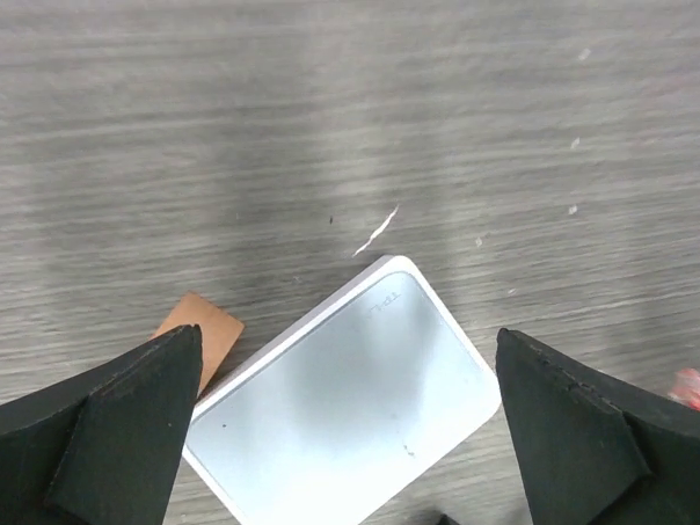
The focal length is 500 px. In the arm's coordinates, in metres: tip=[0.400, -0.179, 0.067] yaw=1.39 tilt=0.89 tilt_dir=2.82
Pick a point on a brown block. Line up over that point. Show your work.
Brown block: pixel (195, 312)
Going straight down, the gripper lands at: (338, 333)
Gap right in the image ≈ -0.051 m
Gap up in the image ≈ 0.007 m
Image right, in the arm's axes = (cos(yaw), sin(yaw)) = (cos(1.39), sin(1.39)) = (0.180, 0.984)
Image up, in the arm's axes = (-sin(yaw), cos(yaw)) = (-0.984, 0.180)
Move = gap right × image right + gap up × image up = -0.051 × (0.180, 0.984) + 0.007 × (-0.984, 0.180) = (-0.016, -0.049) m
Goal = tip + move = (0.400, -0.179) + (-0.016, -0.049) = (0.384, -0.228) m
Distance to move = √((-0.016)² + (-0.049)²) = 0.052 m
Lined up to begin with (within 0.02 m)? 0.052 ≥ 0.02, so no
